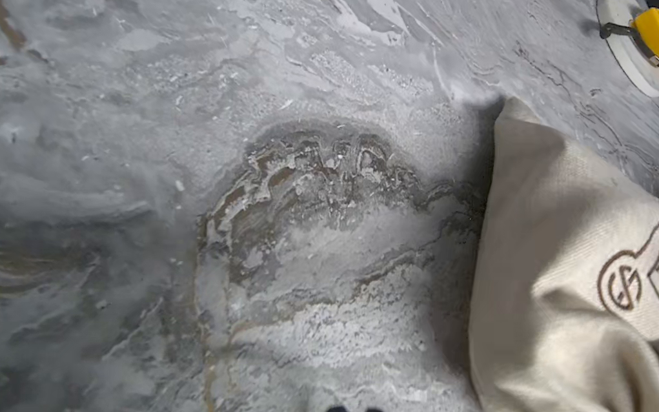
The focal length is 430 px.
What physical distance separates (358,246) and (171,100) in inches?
3.75

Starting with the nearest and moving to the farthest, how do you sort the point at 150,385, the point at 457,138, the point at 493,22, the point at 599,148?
the point at 150,385
the point at 457,138
the point at 493,22
the point at 599,148

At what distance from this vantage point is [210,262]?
16.2cm

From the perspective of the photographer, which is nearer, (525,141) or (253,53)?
(253,53)

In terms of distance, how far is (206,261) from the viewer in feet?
0.53

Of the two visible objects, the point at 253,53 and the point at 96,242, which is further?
the point at 253,53

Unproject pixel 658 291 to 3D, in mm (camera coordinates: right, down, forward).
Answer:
(153, 37, 191)

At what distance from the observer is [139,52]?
0.17m

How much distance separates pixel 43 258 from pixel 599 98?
0.41m

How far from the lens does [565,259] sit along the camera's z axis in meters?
0.18

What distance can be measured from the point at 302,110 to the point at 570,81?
0.27m

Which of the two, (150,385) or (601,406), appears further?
(601,406)

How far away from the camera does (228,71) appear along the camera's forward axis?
0.19 meters

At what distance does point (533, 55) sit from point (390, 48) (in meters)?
0.15

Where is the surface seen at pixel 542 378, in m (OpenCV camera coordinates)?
(0.082, 0.062, 0.162)

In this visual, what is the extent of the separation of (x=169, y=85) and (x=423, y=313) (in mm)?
143

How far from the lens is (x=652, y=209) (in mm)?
203

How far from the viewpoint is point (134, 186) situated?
0.514 ft

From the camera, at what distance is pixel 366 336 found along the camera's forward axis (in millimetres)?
185

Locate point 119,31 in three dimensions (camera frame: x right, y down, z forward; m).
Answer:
(-0.079, -0.062, 0.169)

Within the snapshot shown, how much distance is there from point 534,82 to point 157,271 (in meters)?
0.29

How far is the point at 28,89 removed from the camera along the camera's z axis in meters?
0.15

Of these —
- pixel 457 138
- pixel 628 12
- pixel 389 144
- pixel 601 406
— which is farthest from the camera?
pixel 628 12
